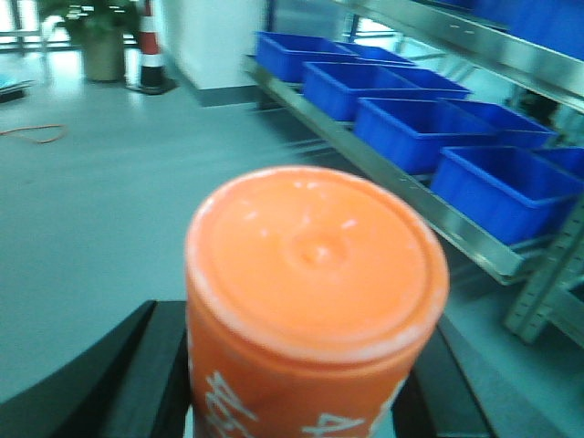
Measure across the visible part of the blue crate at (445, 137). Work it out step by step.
True size ≈ 54.2 cm
Edges: (355, 135), (495, 139)
Size in pixels = √((495 − 355)² + (139 − 135)²) = 140 px
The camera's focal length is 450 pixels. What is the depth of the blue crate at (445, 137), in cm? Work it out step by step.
Distance = focal length × true size / size in pixels = 450 × 54.2 / 140 = 174.2 cm
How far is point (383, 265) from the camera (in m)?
0.089
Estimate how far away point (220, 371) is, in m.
0.087
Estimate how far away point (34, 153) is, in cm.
207.4
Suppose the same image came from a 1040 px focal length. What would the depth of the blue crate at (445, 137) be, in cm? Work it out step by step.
Distance = focal length × true size / size in pixels = 1040 × 54.2 / 140 = 402.6 cm
